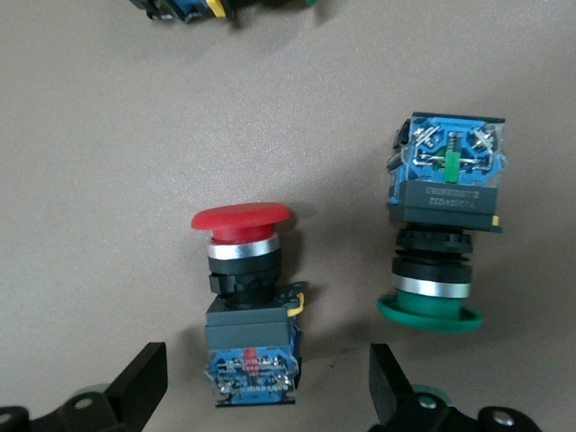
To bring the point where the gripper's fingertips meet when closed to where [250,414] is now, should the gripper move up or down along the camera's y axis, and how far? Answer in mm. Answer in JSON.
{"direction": "down", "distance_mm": 30}

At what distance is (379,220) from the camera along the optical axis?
15.4 centimetres

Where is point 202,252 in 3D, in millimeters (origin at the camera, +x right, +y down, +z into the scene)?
(-41, 15, 161)

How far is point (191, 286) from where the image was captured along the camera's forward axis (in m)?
0.16

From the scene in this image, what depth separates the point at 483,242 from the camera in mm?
151

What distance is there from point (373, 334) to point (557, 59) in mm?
140

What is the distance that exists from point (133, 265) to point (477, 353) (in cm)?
16.3

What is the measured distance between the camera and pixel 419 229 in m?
0.13

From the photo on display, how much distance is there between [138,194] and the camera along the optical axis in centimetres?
16.1

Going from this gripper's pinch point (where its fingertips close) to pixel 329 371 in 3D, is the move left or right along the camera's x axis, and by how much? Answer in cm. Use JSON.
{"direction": "right", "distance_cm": 2.8}

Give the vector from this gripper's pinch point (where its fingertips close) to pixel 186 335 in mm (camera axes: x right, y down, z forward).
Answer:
(-39, -8, 1)

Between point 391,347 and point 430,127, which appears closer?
point 430,127

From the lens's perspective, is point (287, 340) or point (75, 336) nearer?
point (287, 340)

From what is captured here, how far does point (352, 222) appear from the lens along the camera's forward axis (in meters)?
0.15

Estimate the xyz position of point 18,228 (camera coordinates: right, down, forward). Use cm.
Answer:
(-13.2, 0.4, 16.7)

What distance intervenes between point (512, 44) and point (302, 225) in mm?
117

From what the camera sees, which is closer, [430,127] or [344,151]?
[430,127]

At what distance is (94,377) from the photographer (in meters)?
0.17

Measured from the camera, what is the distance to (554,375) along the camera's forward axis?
0.502ft

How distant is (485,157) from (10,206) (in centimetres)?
21.0

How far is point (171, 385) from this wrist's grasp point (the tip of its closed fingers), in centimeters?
5.1

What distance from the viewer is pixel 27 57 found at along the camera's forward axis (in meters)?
0.16

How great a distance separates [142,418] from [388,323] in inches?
4.16

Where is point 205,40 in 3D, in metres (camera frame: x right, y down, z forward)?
(-0.038, -0.080, 0.155)

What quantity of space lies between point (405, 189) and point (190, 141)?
3.78 inches
